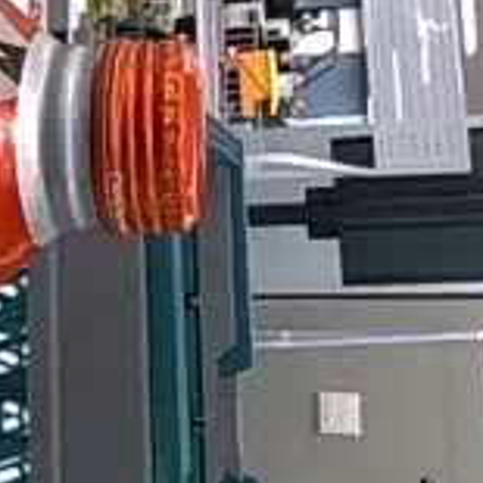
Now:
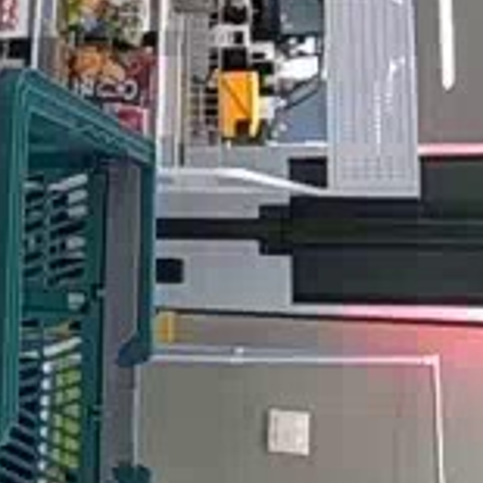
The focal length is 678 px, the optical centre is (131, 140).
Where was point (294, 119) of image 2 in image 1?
[311, 95]
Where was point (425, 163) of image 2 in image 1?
[474, 137]
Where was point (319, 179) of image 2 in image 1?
[365, 159]
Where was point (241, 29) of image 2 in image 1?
[255, 7]
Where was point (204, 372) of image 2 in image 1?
hidden
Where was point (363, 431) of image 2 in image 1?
[415, 409]
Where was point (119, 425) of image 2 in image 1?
[223, 437]
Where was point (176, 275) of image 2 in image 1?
hidden
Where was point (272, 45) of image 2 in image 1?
[287, 21]
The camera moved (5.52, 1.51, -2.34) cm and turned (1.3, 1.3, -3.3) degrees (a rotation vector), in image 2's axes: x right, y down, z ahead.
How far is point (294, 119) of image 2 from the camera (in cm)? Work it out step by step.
Match in image 1: (311, 95)
Lens distortion: small
Without the rotation = (311, 95) rotated by (-1.3, -1.3, 3.3) degrees = (296, 121)
Shift in x = 296 - 294 = 2 px, too small to triangulate
Depth by eye ≈ 829.6 cm
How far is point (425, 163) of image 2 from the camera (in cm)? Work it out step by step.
Match in image 1: (474, 137)
Lens distortion: small
Without the rotation = (474, 137) rotated by (-1.3, -1.3, 3.3) degrees = (454, 171)
Shift in x = 454 - 425 = 29 px
Pixels from centre = 454 - 131 = 323 px
Depth = (focal length × move right - pixels from centre × move ahead) / shift = (678 × 5.52 - 323 × (-2.34)) / 29 = (3742.56 - (-755.82)) / 29 = 4498.38 / 29 = 155.1 cm
